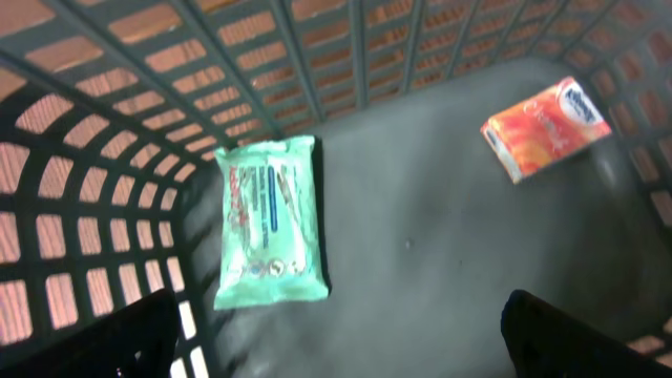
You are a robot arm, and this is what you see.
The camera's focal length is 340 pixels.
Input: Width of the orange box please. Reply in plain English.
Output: Looks like 5.0 cm.
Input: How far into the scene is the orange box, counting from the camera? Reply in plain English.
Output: 24.9 cm, roughly.
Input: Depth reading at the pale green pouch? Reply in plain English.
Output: Its depth is about 25.7 cm.
